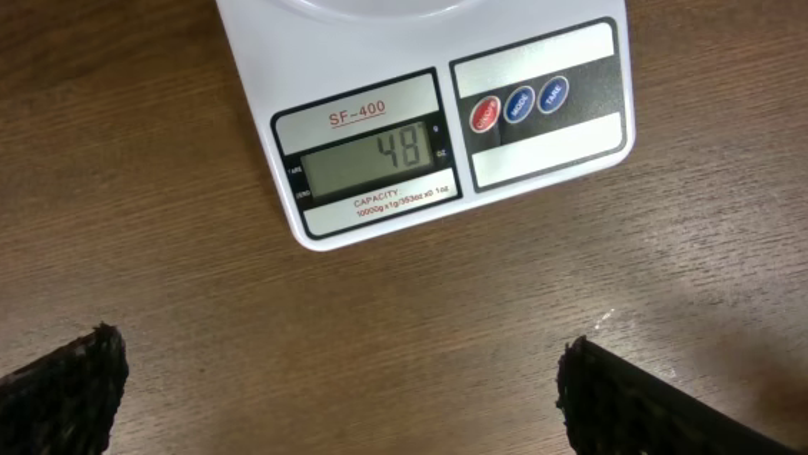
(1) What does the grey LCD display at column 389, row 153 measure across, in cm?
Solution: 1.7 centimetres
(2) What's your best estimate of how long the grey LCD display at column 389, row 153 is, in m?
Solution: 0.052 metres
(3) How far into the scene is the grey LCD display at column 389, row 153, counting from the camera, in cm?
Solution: 19.1 centimetres
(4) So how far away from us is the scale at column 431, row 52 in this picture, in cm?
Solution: 18.1 centimetres
